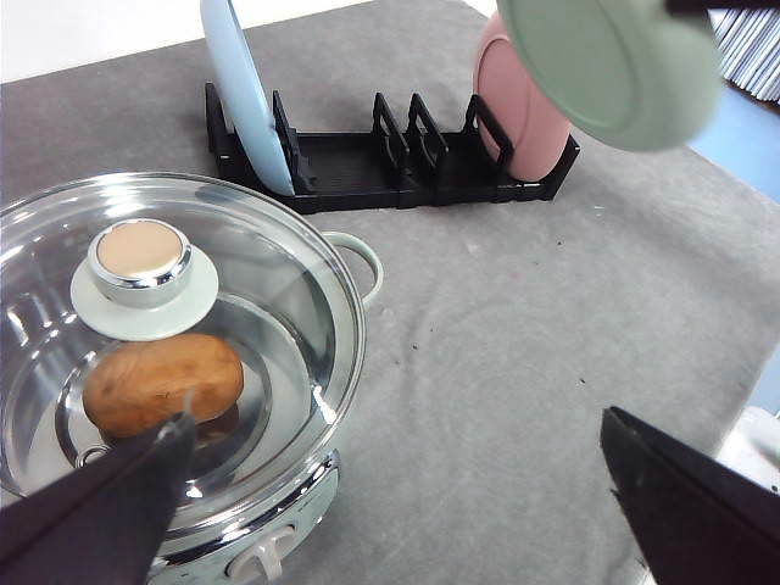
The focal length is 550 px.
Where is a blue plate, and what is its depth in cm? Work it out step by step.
Pixel: (245, 102)
Endpoints: (226, 104), (263, 91)
Apparent size = sqrt((263 - 226)^2 + (104 - 91)^2) = 39 px
True size ≈ 3.3 cm
Distance from the camera = focal length * true size / apparent size = 550 * 3.3 / 39 = 46.5 cm
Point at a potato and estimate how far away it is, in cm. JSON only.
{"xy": [139, 384], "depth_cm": 33.2}
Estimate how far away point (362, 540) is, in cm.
39.8
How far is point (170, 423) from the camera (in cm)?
10.5
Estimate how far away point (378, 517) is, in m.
0.41
